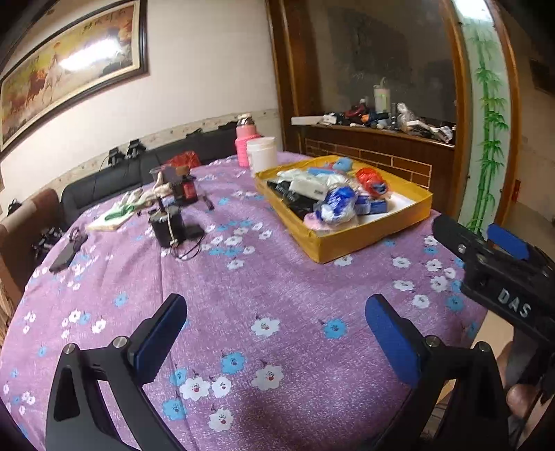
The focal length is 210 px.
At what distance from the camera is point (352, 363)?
0.140 meters

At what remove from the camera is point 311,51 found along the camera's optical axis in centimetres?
123.4

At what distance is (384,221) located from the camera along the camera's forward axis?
257 mm

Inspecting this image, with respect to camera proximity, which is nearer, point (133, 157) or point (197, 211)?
point (197, 211)

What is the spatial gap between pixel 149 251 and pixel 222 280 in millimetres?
173

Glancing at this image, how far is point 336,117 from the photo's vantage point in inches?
45.86

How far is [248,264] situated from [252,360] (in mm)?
136

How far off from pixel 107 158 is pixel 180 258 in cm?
175.4

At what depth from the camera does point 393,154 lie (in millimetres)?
865

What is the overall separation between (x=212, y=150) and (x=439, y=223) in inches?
67.01

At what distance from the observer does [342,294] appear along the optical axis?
0.209m

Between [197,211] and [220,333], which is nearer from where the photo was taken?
[220,333]

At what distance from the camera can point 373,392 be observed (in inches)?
4.46

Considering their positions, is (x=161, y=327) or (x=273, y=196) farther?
(x=273, y=196)

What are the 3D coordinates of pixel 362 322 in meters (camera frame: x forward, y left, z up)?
(0.174, -0.079, -0.082)

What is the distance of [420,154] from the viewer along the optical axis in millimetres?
741

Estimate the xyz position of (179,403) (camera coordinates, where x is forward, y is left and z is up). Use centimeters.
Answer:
(11.6, 7.7, -13.6)

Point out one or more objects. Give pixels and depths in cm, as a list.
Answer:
- yellow tray (364, 239): 26.2 cm
